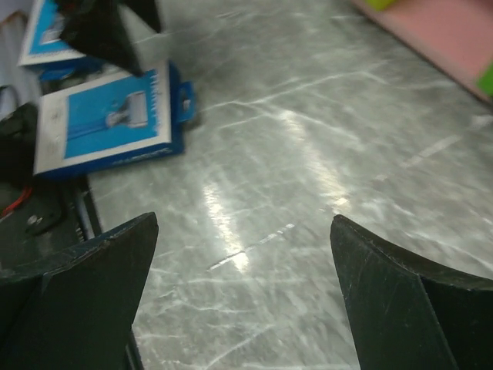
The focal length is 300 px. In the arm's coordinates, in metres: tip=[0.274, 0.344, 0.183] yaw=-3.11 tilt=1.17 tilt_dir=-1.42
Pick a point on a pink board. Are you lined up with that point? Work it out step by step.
Pink board: pixel (451, 31)
Spot straight below the gripper: (292, 245)
Gap right in the image ≈ 0.163 m
Gap up in the image ≈ 0.195 m
Image right, in the arm's axes = (cos(yaw), sin(yaw)) = (cos(-3.11), sin(-3.11)) = (-1.000, -0.032)
Image up, in the arm's axes = (-sin(yaw), cos(yaw)) = (0.032, -1.000)
Move = gap right × image right + gap up × image up = 0.163 × (-1.000, -0.032) + 0.195 × (0.032, -1.000) = (-0.157, -0.200) m
New position = tip + move = (0.274, 0.344) + (-0.157, -0.200) = (0.117, 0.144) m
Distance to move = √((-0.157)² + (-0.200)²) = 0.254 m
Lined up (within 0.02 m)? 0.254 ≥ 0.02, so no
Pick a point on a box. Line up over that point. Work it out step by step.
Box: pixel (119, 119)
Spot straight below the gripper: (292, 245)
Gap right in the image ≈ -0.199 m
Gap up in the image ≈ 0.149 m
Image right, in the arm's axes = (cos(yaw), sin(yaw)) = (cos(-3.11), sin(-3.11)) = (-1.000, -0.032)
Image up, in the arm's axes = (-sin(yaw), cos(yaw)) = (0.032, -1.000)
Move = gap right × image right + gap up × image up = -0.199 × (-1.000, -0.032) + 0.149 × (0.032, -1.000) = (0.204, -0.143) m
New position = tip + move = (0.274, 0.344) + (0.204, -0.143) = (0.478, 0.201) m
Distance to move = √(0.204² + (-0.143)²) = 0.249 m
Lined up before the move (within 0.02 m)? 0.249 ≥ 0.02, so no
